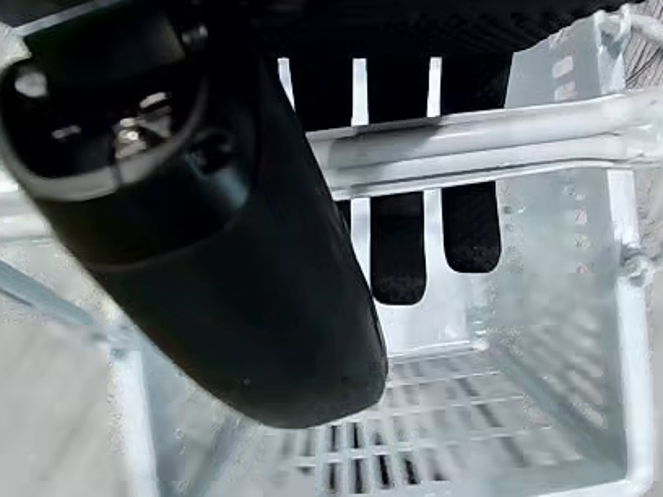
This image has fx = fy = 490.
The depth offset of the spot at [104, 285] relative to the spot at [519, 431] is -26.2 cm.
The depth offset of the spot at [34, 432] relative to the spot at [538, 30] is 61.2 cm.
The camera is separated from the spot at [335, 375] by 8.9 cm.
